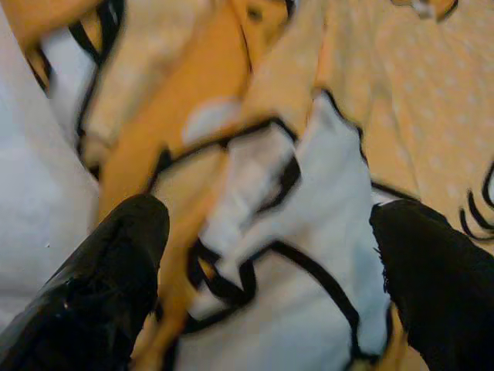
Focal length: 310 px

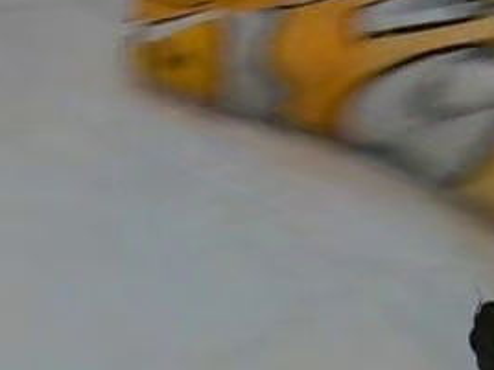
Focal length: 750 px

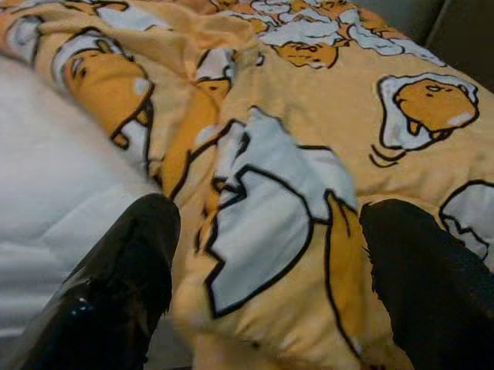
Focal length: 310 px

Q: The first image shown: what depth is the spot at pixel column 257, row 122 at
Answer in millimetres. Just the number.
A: 138
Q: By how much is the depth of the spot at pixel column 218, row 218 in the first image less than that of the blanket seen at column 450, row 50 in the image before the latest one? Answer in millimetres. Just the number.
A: 293
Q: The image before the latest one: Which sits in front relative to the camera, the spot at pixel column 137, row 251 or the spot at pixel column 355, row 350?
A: spot at pixel column 355, row 350
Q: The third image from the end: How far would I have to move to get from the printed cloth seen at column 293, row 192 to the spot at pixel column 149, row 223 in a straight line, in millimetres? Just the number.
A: 61
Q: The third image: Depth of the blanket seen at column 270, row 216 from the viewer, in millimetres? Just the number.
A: 250
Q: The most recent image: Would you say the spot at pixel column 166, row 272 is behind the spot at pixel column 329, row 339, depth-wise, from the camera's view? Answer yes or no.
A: no
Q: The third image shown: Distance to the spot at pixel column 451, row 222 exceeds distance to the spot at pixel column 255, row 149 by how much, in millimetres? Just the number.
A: 67
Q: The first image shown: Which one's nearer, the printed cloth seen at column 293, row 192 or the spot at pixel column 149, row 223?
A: spot at pixel column 149, row 223
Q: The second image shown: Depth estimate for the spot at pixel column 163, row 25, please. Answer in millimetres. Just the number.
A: 543
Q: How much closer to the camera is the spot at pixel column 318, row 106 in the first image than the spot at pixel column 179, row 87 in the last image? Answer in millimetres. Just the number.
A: 233
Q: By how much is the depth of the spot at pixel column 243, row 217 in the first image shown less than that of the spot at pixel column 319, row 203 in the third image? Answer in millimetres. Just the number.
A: 156
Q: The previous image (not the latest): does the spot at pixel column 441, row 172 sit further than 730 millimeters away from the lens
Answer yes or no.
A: no
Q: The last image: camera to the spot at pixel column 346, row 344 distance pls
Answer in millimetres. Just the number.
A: 263
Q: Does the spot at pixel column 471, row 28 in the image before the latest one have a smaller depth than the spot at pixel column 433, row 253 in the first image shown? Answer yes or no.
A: no
